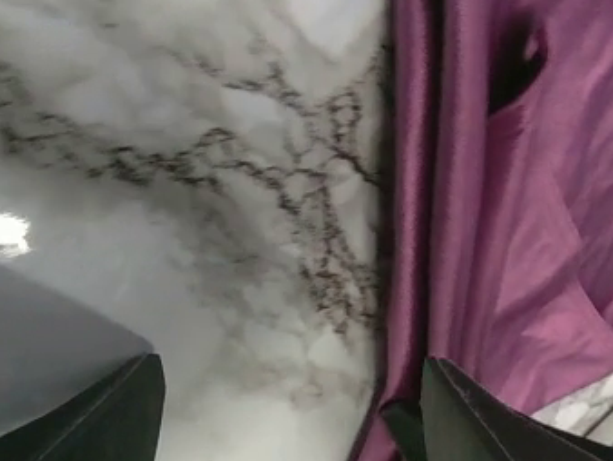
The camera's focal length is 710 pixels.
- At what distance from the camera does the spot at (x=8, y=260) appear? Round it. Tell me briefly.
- The spot at (x=8, y=260) is at a depth of 11 cm.
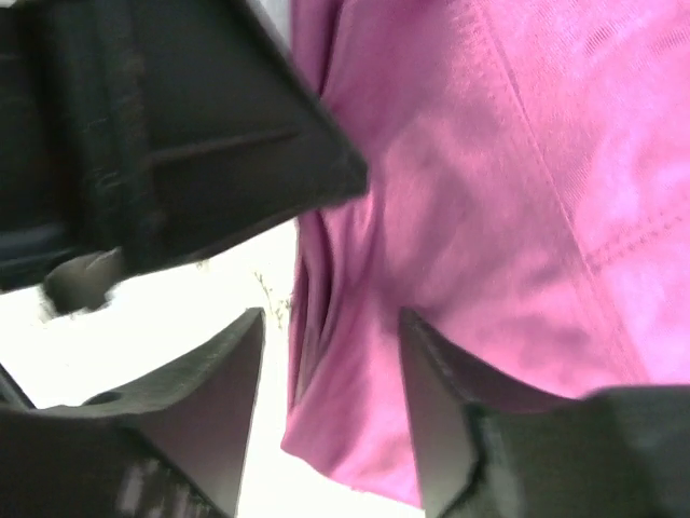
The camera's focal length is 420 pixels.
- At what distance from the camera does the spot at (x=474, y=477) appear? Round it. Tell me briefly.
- The spot at (x=474, y=477) is at a depth of 6 cm.
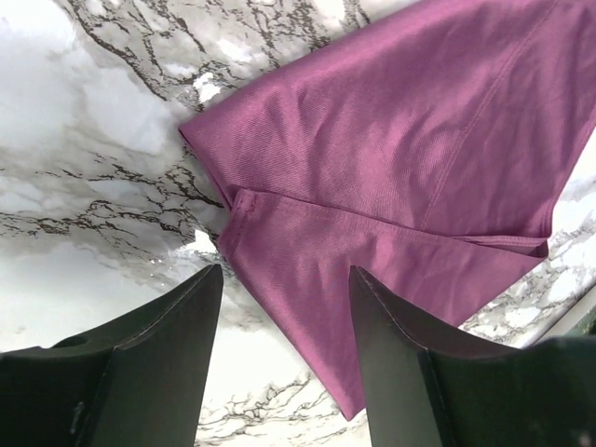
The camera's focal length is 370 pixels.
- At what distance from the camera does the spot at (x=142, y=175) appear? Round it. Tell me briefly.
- The spot at (x=142, y=175) is at a depth of 14 cm.
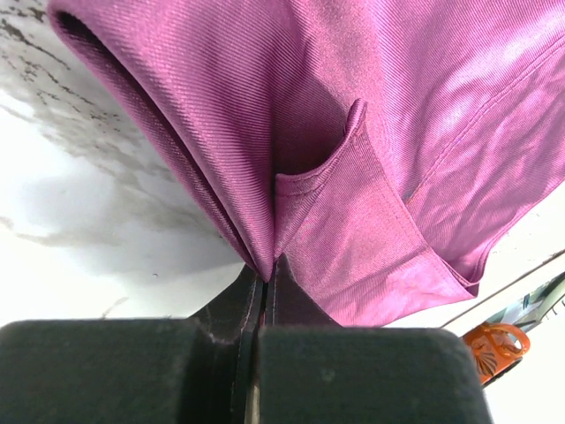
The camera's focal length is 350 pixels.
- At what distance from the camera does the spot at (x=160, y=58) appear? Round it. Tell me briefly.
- The spot at (x=160, y=58) is at a depth of 8 cm.
